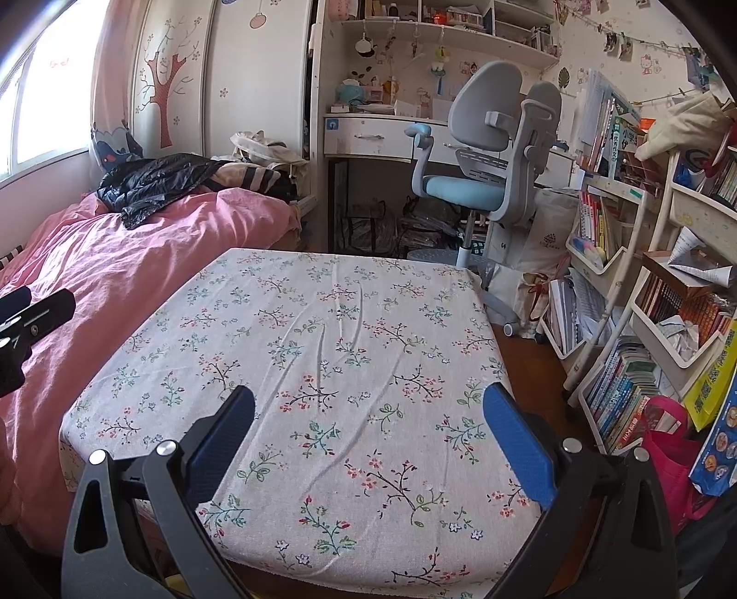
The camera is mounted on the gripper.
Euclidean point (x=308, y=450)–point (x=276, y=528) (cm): 8
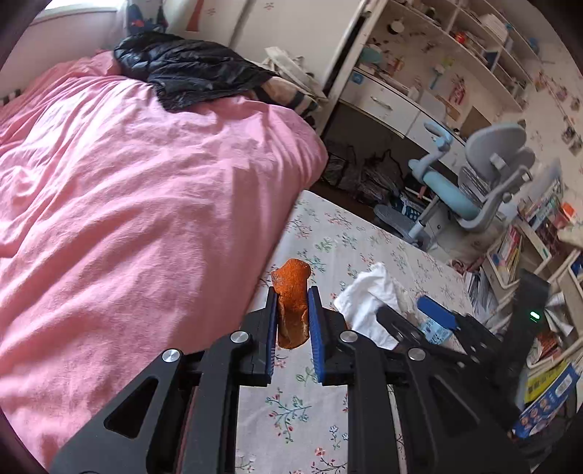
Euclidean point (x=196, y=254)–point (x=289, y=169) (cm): 29
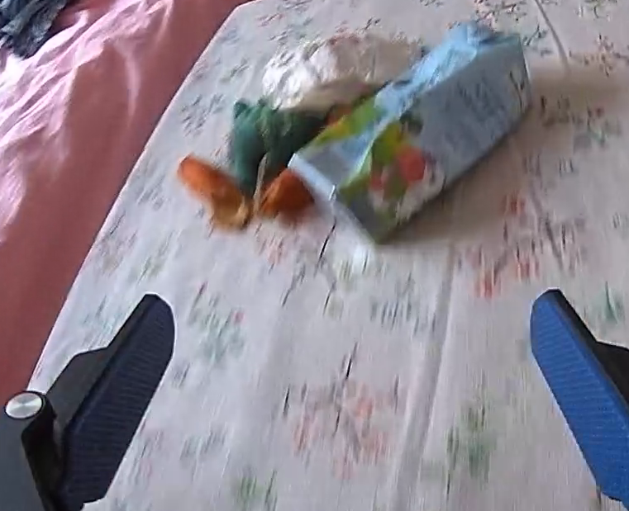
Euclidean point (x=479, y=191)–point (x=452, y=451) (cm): 13
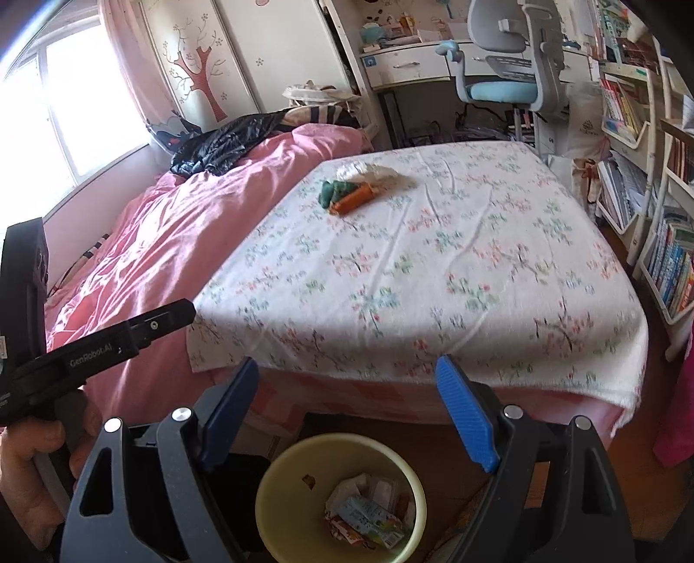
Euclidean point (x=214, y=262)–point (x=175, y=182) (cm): 111
